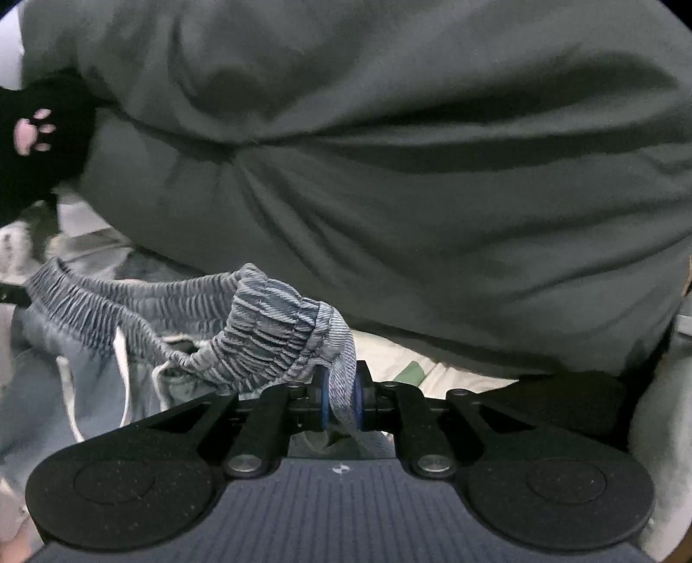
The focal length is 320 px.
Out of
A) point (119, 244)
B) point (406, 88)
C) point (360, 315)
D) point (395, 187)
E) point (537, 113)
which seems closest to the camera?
point (537, 113)

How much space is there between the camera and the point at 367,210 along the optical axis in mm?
241

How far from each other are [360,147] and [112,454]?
0.220 m

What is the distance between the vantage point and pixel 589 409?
7.38 inches

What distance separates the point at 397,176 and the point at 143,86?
0.279 meters

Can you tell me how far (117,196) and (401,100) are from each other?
350 millimetres

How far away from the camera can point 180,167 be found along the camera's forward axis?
0.924 feet

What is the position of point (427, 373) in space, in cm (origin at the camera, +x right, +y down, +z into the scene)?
(8.6, 8.6, 31.1)

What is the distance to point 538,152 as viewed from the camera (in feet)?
0.515

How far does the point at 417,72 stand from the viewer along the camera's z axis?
0.162 m

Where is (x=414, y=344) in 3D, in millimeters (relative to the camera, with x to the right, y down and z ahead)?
(72, 56, 318)

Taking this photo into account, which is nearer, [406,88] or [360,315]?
[406,88]

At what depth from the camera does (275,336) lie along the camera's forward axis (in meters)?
0.132

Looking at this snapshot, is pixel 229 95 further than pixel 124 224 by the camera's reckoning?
No

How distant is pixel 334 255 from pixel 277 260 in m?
0.066

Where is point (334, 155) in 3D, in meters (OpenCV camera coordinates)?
(-0.007, -0.099, 0.224)

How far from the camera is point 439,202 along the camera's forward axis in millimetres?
210

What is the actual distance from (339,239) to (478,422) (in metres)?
0.215

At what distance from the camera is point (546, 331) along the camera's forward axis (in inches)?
8.17

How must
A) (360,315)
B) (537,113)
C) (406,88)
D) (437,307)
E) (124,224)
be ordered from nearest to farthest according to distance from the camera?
(537,113) < (406,88) < (437,307) < (360,315) < (124,224)

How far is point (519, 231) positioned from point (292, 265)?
0.668 ft

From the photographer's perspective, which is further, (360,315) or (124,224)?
(124,224)

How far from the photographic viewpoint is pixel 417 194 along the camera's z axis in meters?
0.215
